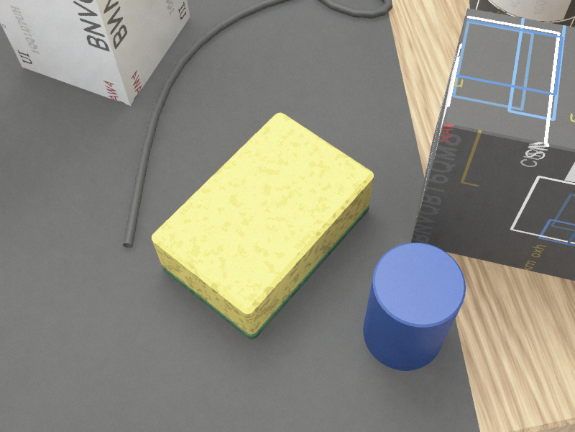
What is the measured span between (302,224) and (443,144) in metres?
0.077

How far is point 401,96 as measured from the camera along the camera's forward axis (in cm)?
41.6

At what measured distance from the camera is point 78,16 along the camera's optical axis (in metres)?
0.363

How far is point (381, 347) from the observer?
1.067 ft

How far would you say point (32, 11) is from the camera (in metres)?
0.377

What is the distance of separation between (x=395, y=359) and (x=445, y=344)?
3.1 centimetres

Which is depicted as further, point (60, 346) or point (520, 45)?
point (60, 346)

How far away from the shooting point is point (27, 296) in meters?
0.361

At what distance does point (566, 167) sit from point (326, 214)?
0.106m

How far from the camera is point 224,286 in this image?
1.060ft

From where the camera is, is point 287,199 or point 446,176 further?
point 287,199

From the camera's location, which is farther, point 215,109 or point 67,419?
point 215,109

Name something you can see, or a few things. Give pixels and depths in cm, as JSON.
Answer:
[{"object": "sponge", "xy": [264, 223], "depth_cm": 33.8}]

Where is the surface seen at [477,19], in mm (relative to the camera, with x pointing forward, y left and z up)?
(309, -79, 82)

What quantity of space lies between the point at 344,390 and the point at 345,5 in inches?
9.14

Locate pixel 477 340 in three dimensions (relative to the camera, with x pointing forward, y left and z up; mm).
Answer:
(346, -89, -58)

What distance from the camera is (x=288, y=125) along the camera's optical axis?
14.36 inches

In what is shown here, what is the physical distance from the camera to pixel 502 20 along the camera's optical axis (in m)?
0.309
